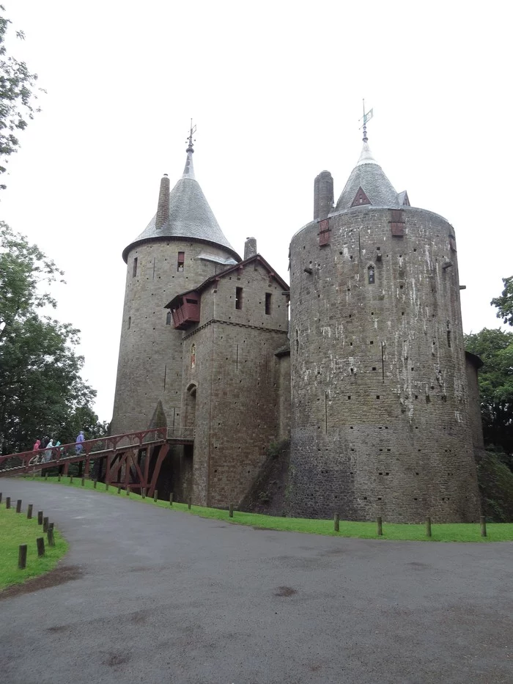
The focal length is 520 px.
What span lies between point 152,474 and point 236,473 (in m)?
6.66

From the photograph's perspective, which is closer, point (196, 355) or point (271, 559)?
point (271, 559)

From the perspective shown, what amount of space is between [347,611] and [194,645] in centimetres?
232

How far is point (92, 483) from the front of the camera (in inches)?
963

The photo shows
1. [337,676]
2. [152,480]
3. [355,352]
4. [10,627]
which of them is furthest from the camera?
[152,480]

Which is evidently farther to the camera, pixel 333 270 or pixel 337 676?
pixel 333 270

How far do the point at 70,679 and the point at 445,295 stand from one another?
19.4 metres

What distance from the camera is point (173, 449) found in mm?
31016

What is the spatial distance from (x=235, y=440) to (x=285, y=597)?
19.4m

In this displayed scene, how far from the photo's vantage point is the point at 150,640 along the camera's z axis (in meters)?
6.19

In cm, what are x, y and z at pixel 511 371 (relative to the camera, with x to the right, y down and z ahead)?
(1435, 165, 2919)

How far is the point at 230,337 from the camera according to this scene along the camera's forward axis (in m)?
28.6

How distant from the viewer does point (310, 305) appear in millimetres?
22422

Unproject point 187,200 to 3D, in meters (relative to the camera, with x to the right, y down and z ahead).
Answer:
(-4.93, -10.08, 36.91)

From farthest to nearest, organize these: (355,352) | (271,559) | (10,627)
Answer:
(355,352) → (271,559) → (10,627)

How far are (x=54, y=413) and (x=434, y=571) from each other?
2624 cm

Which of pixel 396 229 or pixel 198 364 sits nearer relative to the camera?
pixel 396 229

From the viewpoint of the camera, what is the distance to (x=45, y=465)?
25.8 m

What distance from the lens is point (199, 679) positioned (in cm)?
527

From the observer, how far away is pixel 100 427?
1817 inches

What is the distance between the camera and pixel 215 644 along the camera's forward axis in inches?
238

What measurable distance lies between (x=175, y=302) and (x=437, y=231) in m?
16.3

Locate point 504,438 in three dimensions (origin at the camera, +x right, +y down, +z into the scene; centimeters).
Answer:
(1553, 606, 3244)
